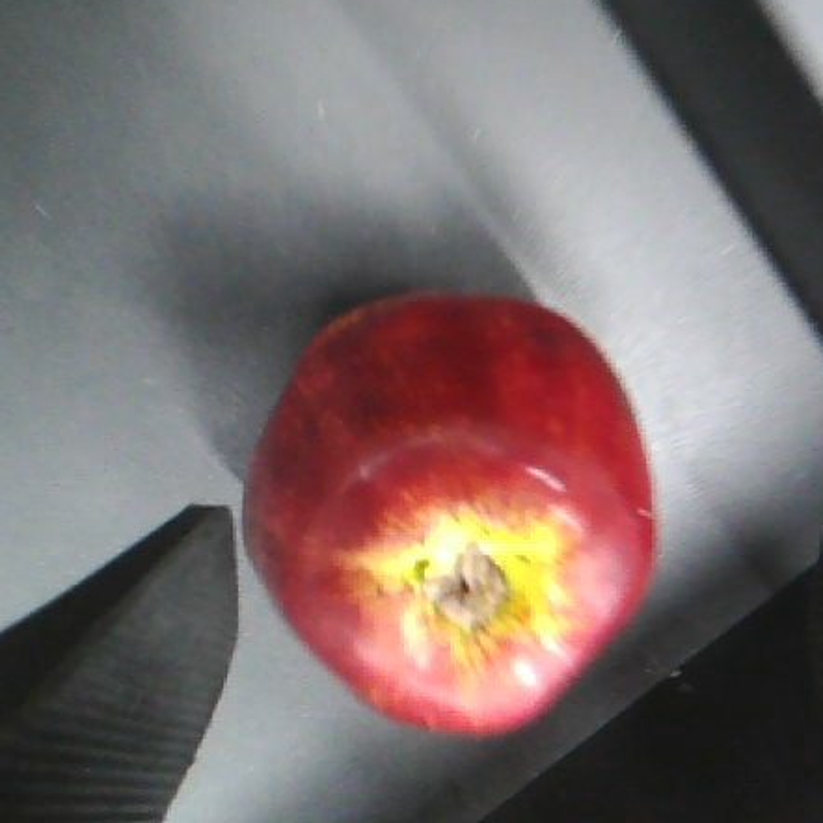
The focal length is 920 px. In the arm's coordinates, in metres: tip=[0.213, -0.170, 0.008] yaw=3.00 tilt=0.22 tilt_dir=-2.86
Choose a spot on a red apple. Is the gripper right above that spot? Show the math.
Red apple: pixel (447, 520)
Spot straight below the gripper: (509, 509)
Error right in the picture ≈ -0.009 m
Error up in the picture ≈ -0.001 m
Picture right, in the arm's axes = (cos(yaw), sin(yaw)) = (cos(3.00), sin(3.00)) = (-0.990, 0.141)
Picture up, in the arm's axes = (-sin(yaw), cos(yaw)) = (-0.141, -0.990)
Move = error right * picture right + error up * picture up = -0.009 * (-0.990, 0.141) + (-0.001) * (-0.141, -0.990) = (0.009, 0.000) m
Target = tip + move = (0.213, -0.170) + (0.009, 0.000) = (0.222, -0.170) m
Length of the move = sqrt(0.009^2 + 0.000^2) = 0.009 m
Lined up (within 0.02 m)? 0.009 < 0.02, so yes
